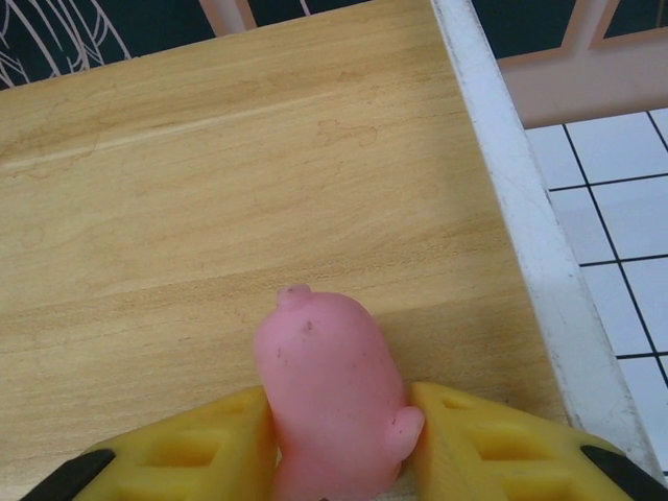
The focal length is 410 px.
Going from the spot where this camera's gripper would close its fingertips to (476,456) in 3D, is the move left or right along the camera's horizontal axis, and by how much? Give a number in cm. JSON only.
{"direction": "right", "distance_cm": 1.9}

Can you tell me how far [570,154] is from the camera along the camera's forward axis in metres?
0.51

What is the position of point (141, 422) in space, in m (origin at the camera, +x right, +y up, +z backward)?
(-0.054, -0.047, -0.115)

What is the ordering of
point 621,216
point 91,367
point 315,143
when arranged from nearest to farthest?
1. point 91,367
2. point 315,143
3. point 621,216

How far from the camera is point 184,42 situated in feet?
1.35

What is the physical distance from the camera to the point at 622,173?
1.588 feet

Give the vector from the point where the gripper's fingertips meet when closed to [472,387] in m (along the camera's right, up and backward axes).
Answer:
(0.033, 0.001, -0.011)

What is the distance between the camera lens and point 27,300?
14.2cm

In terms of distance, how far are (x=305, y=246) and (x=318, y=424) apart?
64 millimetres

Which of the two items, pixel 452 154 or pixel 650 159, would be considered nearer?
pixel 452 154

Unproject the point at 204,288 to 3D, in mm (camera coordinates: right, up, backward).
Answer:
(-41, -11, -131)

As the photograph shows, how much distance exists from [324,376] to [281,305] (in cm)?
1.7

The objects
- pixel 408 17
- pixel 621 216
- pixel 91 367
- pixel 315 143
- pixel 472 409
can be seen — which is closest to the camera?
pixel 472 409

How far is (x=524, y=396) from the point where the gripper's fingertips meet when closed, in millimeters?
45

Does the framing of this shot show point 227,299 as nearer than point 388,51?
Yes

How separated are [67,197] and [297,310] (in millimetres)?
129

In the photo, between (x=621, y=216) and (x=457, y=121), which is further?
(x=621, y=216)

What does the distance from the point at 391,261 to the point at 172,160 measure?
96 mm

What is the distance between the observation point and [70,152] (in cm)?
17.2

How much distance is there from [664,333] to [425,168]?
1.351 ft

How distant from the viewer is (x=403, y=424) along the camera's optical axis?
0.08 meters

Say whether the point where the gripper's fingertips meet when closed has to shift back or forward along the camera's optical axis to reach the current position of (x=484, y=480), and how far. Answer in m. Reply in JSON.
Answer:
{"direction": "back", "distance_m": 0.038}

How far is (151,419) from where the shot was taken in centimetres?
11.5

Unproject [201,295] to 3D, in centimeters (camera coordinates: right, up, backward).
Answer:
(-4.2, -1.3, -13.0)

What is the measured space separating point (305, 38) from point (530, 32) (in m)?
0.36

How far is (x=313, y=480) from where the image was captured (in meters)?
0.08

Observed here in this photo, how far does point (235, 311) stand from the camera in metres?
0.12
